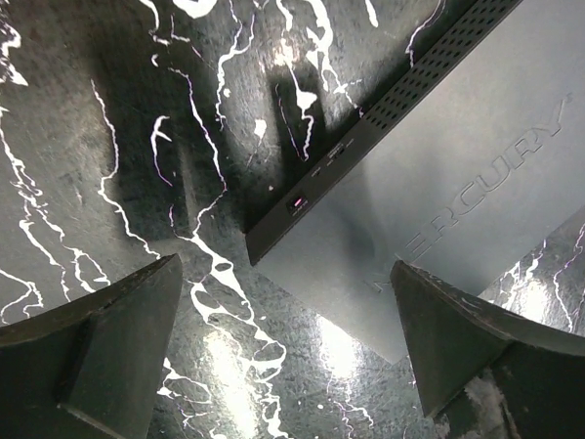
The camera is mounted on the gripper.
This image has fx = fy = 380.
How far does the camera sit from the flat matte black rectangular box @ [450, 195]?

Looks like 6.0in.

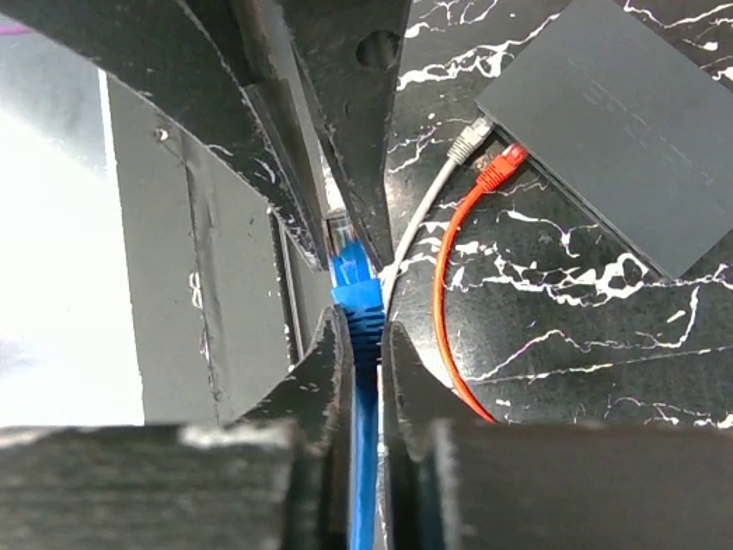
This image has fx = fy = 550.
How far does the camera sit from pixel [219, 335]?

Looks like 15.4in.

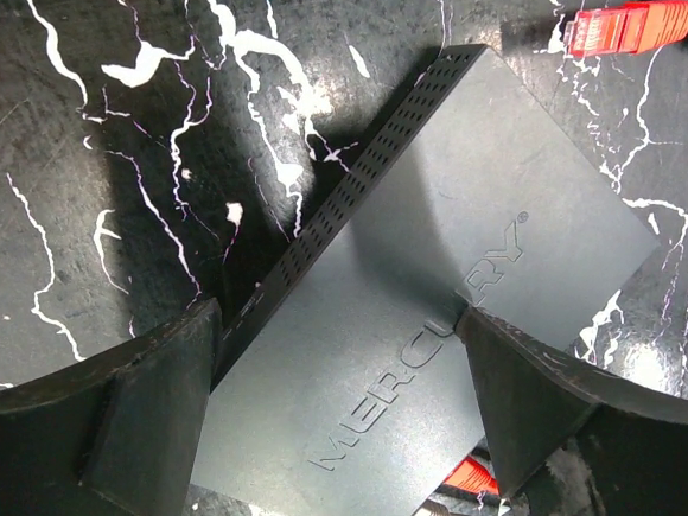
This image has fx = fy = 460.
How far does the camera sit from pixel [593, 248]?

Looks like 6.0in.

